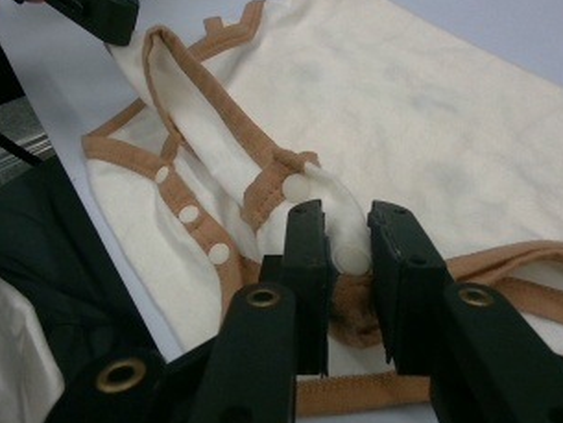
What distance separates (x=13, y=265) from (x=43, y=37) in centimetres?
17.6

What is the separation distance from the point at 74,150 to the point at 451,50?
0.23 meters

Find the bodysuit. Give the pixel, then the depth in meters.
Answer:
[477,128], 0.189 meters

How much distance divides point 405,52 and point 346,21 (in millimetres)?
56

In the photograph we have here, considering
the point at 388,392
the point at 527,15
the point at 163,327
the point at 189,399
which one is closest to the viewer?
the point at 189,399

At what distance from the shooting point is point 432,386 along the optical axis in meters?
0.07

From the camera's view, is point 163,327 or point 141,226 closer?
point 163,327

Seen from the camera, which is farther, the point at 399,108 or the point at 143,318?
the point at 399,108

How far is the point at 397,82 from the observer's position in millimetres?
221

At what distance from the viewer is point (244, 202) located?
145 millimetres

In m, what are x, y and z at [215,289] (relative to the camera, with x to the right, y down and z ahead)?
(-0.025, 0.030, 0.158)

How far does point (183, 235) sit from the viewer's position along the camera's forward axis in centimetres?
17.5

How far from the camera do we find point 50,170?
36.9 cm

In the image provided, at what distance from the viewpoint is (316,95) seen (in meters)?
0.22

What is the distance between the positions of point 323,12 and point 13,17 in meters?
0.27

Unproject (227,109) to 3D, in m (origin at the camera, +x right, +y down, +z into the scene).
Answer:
(-0.023, -0.044, 0.175)

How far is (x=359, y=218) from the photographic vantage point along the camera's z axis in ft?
0.35

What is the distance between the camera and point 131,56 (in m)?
0.20
